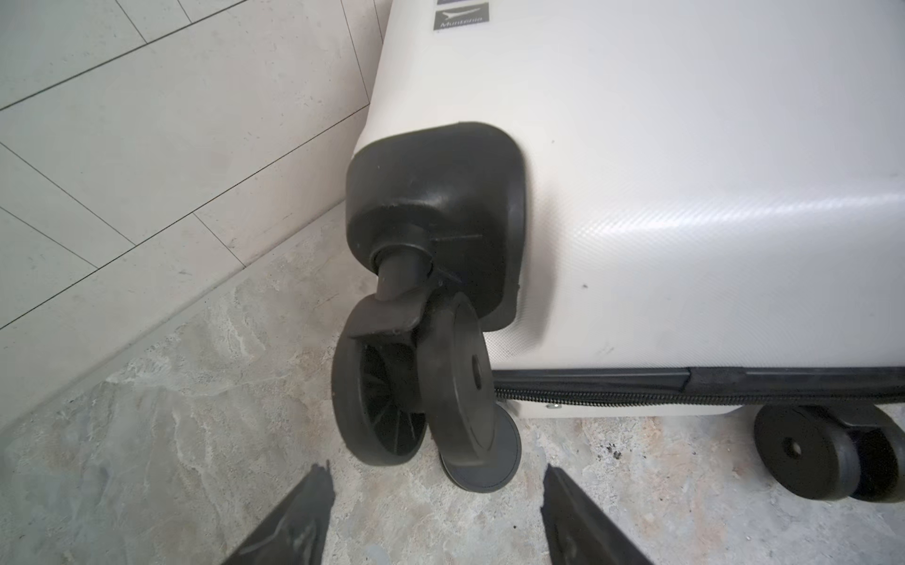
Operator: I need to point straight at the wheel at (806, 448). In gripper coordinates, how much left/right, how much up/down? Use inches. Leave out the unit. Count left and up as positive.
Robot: -9.6, -3.4
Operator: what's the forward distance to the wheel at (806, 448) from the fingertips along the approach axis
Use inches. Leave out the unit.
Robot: 3.1
